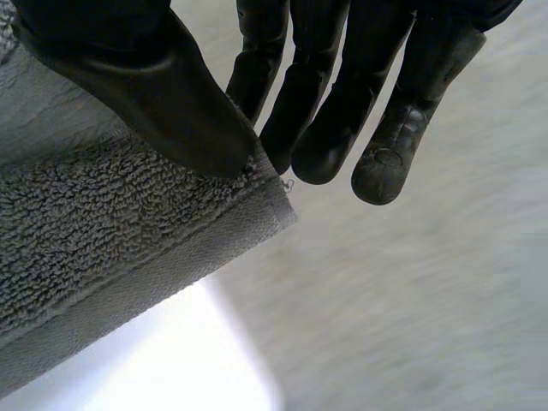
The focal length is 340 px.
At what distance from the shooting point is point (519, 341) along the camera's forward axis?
0.53 m

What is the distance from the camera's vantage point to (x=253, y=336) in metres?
0.65

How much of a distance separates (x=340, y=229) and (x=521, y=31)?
15.12 inches

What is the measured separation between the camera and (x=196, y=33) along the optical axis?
1.963ft

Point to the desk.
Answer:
(172,360)

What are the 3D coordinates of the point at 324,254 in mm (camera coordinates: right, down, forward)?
(92, 91, 588)

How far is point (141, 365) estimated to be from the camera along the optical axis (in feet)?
1.47

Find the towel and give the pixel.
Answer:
[104, 241]

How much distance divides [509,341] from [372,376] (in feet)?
0.75

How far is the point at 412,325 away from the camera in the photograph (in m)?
0.57

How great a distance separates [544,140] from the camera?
1.583 ft

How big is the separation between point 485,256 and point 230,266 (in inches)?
16.90

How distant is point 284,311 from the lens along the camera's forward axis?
621mm

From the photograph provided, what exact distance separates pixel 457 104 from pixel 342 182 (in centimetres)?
20.8

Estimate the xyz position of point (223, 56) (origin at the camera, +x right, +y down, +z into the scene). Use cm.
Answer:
(-8.3, -25.7, 59.0)

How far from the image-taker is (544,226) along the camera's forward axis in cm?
50.0
